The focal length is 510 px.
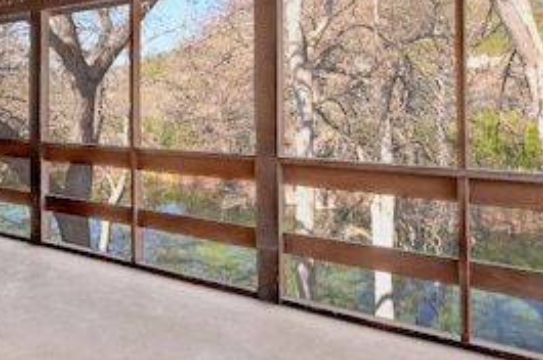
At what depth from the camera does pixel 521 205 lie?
3103 millimetres

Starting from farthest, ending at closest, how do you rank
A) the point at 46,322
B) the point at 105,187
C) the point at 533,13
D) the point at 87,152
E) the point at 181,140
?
the point at 105,187 → the point at 181,140 → the point at 533,13 → the point at 87,152 → the point at 46,322

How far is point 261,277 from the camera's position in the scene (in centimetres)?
372

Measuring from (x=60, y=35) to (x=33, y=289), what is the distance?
19.3 ft

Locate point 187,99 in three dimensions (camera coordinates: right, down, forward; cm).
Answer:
(-136, -129, 782)

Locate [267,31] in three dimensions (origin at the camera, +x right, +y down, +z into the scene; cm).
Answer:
(-5, -104, 351)

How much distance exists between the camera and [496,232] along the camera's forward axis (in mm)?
8116

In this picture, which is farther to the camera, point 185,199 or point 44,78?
point 185,199

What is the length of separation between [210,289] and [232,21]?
15.8 ft

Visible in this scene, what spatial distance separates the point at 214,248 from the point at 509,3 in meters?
6.67

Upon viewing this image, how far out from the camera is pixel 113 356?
2.60 metres

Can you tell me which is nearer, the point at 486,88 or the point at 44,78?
the point at 44,78

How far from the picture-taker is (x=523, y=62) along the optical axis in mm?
6784

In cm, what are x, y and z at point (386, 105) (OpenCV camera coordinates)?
(150, -111, 766)

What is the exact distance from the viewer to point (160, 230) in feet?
13.6

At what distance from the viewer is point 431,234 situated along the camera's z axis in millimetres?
8370

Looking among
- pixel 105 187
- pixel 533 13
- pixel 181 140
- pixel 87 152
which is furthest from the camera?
pixel 105 187

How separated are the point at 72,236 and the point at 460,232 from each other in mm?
7335

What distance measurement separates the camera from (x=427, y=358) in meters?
3.06

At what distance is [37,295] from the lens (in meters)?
3.31

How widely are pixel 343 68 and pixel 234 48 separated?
1.63 m

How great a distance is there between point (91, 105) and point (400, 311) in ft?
19.8

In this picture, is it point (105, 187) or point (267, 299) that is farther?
point (105, 187)
